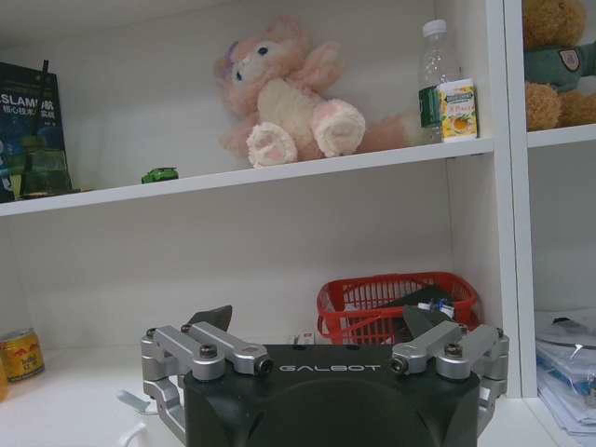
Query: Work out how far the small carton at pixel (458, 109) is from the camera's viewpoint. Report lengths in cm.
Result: I'd estimate 48.3 cm.
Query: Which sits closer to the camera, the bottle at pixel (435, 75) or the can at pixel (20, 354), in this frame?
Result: The bottle is nearer the lens.
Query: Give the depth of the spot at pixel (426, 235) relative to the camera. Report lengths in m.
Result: The depth is 0.701 m.
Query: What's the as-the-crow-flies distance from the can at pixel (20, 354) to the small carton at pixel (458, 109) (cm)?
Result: Around 88.3 cm.
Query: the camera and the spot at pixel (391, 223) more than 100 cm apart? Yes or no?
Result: no
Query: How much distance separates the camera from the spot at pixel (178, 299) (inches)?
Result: Its depth is about 31.3 in.
